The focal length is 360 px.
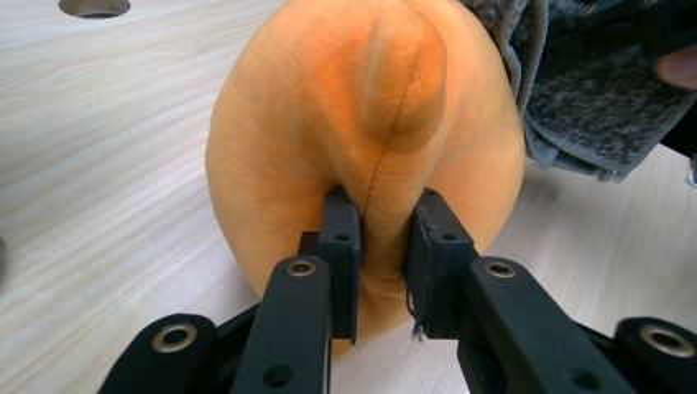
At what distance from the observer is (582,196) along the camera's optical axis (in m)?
0.24

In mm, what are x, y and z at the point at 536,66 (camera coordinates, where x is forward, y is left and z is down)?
(151, -80, -56)

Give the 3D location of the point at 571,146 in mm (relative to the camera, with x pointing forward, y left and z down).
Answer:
(174, -109, -25)

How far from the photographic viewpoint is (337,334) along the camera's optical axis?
0.08m

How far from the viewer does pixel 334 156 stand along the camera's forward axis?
0.09 m

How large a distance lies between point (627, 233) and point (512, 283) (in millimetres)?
216

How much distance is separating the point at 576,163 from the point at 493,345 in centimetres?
16.0

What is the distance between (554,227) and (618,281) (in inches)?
1.69

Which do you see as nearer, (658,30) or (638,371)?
(638,371)

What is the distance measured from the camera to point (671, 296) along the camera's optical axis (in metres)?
0.20

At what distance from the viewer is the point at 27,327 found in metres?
0.13

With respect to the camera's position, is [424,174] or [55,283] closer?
[424,174]

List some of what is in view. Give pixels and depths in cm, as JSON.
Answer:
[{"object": "grey cloth", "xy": [576, 107], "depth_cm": 16.5}, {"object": "orange plush toy", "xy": [362, 140], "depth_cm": 8.6}]

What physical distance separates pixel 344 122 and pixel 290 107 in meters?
0.01

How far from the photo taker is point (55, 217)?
0.532 feet

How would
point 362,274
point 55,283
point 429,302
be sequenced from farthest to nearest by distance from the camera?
point 55,283
point 362,274
point 429,302

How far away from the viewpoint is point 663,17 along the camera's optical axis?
117mm

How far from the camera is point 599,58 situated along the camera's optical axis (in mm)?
146
